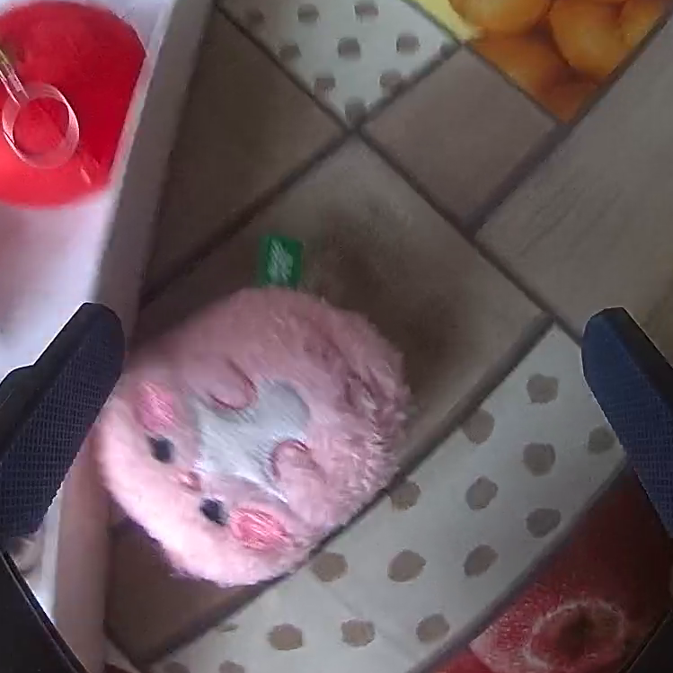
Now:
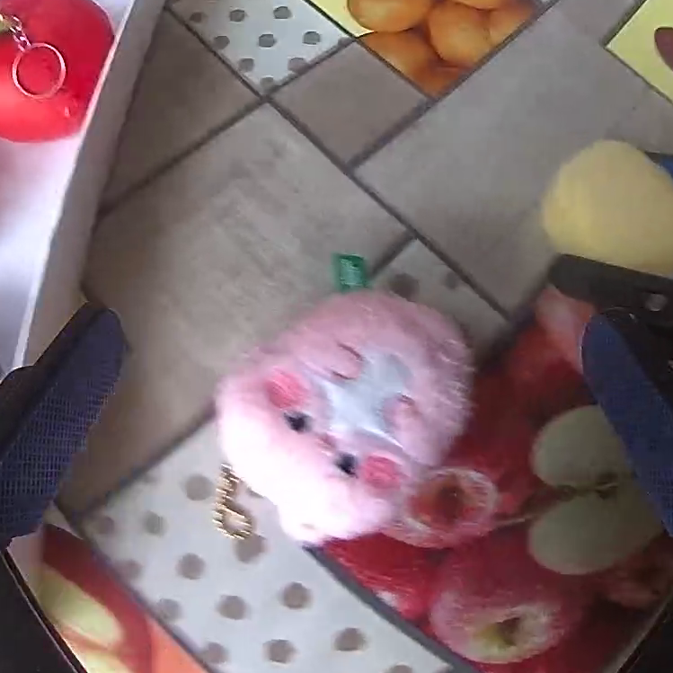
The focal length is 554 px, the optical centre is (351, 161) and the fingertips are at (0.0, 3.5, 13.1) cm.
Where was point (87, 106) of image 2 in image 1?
[114, 156]
